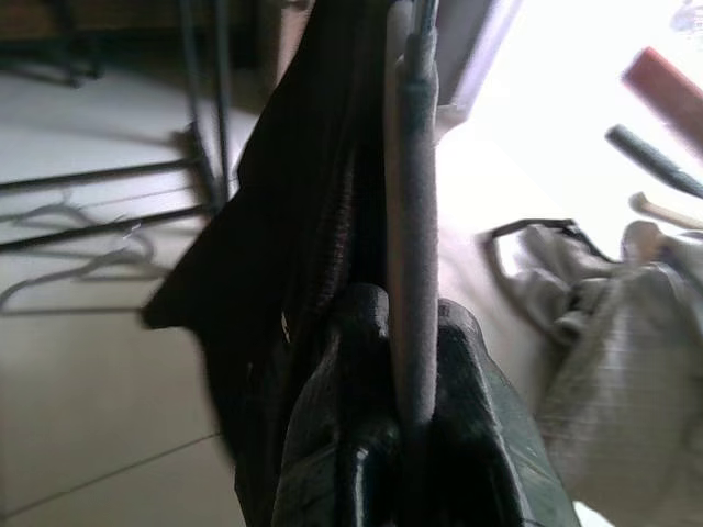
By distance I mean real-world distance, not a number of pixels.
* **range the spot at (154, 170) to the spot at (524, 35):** 0.907 meters
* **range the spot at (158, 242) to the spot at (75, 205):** 0.184 meters
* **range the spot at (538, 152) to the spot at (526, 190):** 0.090 meters
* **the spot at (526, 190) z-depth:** 0.591 meters
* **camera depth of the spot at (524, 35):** 1.045 meters
